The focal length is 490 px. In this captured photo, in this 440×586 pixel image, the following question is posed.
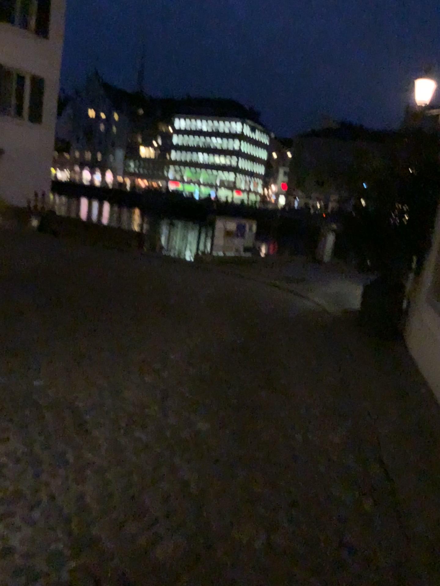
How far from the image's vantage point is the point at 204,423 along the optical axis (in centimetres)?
313

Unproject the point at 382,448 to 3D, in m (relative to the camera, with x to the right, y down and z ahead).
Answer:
(1.06, 1.05, 3.18)

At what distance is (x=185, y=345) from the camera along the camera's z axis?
193 inches

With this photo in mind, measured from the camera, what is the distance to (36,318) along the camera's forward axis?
4.98m

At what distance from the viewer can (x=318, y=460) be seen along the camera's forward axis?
114 inches

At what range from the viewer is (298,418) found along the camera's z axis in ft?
11.4

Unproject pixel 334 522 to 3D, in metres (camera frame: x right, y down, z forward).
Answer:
(0.54, 1.10, 2.29)

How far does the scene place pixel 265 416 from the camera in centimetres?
341

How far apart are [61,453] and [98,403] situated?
69cm

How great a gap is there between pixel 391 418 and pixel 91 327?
2.96 m

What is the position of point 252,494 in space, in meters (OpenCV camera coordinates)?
(0.16, 1.02, 2.41)

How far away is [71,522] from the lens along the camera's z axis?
200cm

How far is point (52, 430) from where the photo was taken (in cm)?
273

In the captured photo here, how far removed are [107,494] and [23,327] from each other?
2.77 m

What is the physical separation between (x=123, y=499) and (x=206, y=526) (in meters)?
0.39

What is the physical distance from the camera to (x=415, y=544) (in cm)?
223

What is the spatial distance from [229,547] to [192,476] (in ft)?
1.75
